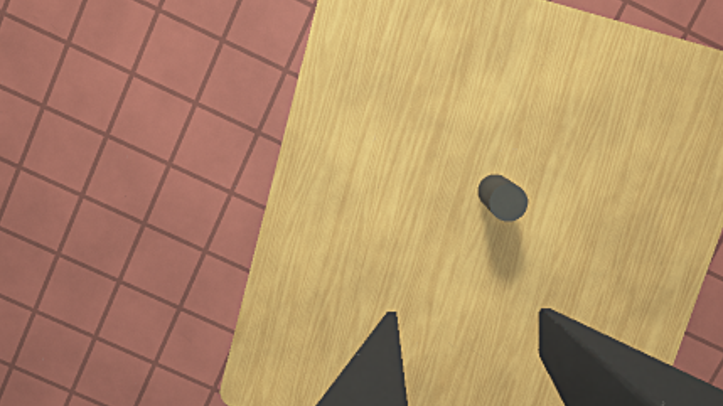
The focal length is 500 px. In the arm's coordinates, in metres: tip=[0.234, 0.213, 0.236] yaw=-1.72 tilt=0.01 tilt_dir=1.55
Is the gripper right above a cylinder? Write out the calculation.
Cylinder: pixel (503, 197)
Going straight down, the gripper lands at: (415, 185)
Error right in the picture ≈ 0.061 m
Error up in the picture ≈ -0.002 m
Picture right, in the arm's axes = (cos(yaw), sin(yaw)) = (cos(-1.72), sin(-1.72)) = (-0.149, -0.989)
Picture up, in the arm's axes = (-sin(yaw), cos(yaw)) = (0.989, -0.149)
Move = error right * picture right + error up * picture up = 0.061 * (-0.149, -0.989) + (-0.002) * (0.989, -0.149) = (-0.011, -0.060) m
Goal = tip + move = (0.234, 0.213) + (-0.011, -0.060) = (0.223, 0.153) m
Length of the move = sqrt((-0.011)^2 + (-0.060)^2) = 0.061 m
Lined up (within 0.02 m)? 0.061 >= 0.02, so no
